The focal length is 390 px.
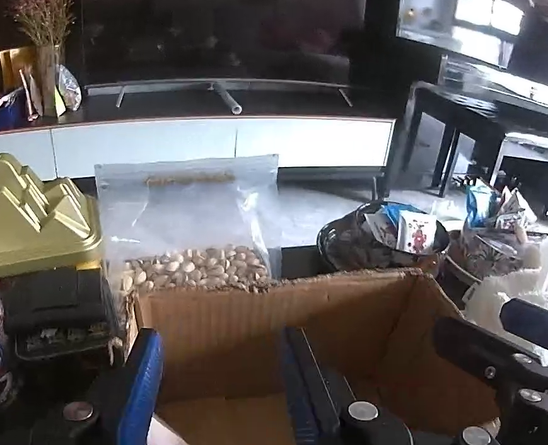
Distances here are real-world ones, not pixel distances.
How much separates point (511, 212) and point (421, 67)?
40.14 inches

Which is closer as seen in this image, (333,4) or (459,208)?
(333,4)

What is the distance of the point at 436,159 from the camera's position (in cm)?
190.2

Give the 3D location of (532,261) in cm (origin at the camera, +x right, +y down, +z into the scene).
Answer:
(37.6, 4.9, 46.7)

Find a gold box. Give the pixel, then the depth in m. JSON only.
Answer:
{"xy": [17, 215], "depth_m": 0.327}

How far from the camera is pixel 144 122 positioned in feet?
3.905

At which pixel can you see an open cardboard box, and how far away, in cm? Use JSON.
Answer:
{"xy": [326, 316], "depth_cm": 30.2}

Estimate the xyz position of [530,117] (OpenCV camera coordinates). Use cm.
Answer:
(131.9, -53.7, 161.1)

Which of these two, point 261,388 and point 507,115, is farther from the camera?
point 507,115

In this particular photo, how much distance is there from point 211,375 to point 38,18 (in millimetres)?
1381

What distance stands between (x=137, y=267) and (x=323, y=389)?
41.1 cm

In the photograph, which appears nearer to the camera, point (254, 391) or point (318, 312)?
point (318, 312)

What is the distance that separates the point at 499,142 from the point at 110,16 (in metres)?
1.664

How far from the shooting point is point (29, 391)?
0.302 metres

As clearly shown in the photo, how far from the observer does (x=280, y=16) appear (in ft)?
4.689

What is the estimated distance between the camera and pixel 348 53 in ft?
5.275

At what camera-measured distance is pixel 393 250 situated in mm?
482

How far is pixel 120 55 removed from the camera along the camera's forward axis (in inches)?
51.55

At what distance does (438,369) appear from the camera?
279mm
